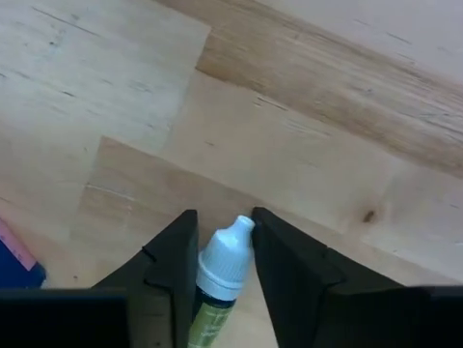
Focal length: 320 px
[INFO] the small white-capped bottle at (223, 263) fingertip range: 0.016 m
